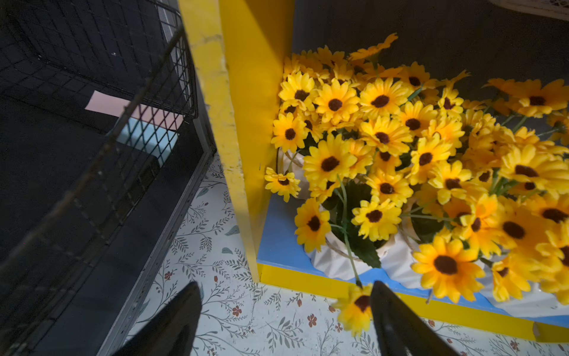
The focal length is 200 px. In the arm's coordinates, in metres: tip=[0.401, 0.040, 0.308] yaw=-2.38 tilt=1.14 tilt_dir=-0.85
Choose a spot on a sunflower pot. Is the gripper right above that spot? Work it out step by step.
Sunflower pot: at (330, 261)
Spot straight below the gripper: (270, 330)
Offset right in the picture: about 0.060 m
Offset up in the picture: about 0.049 m
Picture right, in the arm's axes = (cos(yaw), sin(yaw)) = (cos(-2.38), sin(-2.38)) = (-0.724, -0.690)
Picture up, in the arm's axes = (-sin(yaw), cos(yaw)) = (0.690, -0.724)
Move = offset right * picture right + offset up * picture up = 0.060 * (-0.724, -0.690) + 0.049 * (0.690, -0.724) = (-0.010, -0.077) m
Target = tip + move = (0.401, 0.040) + (-0.010, -0.077) = (0.391, -0.037) m
Length of the move = sqrt((-0.010)^2 + (-0.077)^2) = 0.078 m
Lined up (within 0.02 m)? 0.078 >= 0.02, so no
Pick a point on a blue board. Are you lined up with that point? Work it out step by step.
Blue board: at (281, 252)
Spot straight below the gripper: (270, 330)
Offset right in the picture: about 0.008 m
Offset up in the picture: about 0.068 m
Picture right, in the arm's axes = (cos(yaw), sin(yaw)) = (cos(-2.38), sin(-2.38)) = (-0.724, -0.690)
Picture up, in the arm's axes = (-sin(yaw), cos(yaw)) = (0.690, -0.724)
Move = offset right * picture right + offset up * picture up = 0.008 * (-0.724, -0.690) + 0.068 * (0.690, -0.724) = (0.041, -0.055) m
Target = tip + move = (0.401, 0.040) + (0.041, -0.055) = (0.442, -0.015) m
Length of the move = sqrt(0.041^2 + (-0.055)^2) = 0.069 m
Lined up (within 0.02 m)? 0.069 >= 0.02, so no
